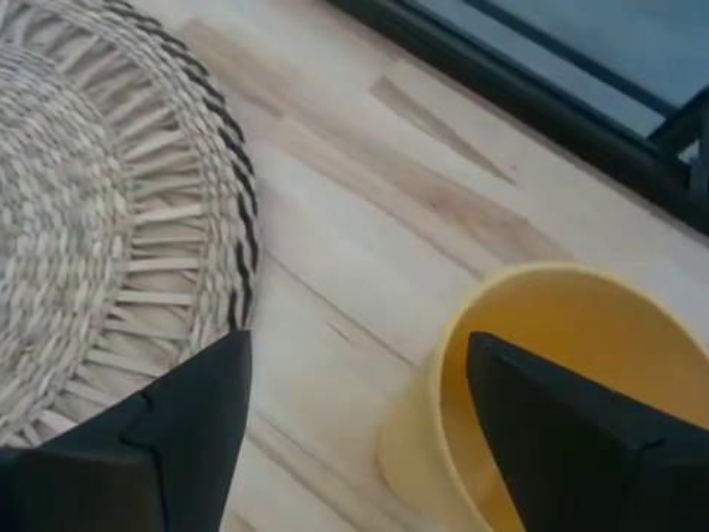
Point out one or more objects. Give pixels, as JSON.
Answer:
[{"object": "yellow cup", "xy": [610, 328]}]

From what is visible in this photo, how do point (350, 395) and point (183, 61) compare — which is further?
point (183, 61)

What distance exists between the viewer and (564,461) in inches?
2.90

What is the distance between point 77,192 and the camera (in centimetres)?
22.1

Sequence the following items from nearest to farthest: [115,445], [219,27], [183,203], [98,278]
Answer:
[115,445] → [98,278] → [183,203] → [219,27]

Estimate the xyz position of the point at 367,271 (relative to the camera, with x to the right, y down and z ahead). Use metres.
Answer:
(0.006, 0.003, 0.235)

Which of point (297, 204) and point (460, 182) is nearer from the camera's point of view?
point (297, 204)

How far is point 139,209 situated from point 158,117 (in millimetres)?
58

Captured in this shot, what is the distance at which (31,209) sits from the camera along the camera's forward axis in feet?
0.700

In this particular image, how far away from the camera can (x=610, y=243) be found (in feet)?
0.886

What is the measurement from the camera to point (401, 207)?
25.5 cm

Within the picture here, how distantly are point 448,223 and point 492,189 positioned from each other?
3.7cm

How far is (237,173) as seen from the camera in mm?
241

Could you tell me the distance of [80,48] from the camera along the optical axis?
260mm

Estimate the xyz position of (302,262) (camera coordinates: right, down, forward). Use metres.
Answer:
(-0.026, -0.002, 0.231)

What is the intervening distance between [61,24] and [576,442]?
0.327m

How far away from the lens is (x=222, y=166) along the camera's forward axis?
0.242 metres

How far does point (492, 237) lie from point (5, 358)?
234mm
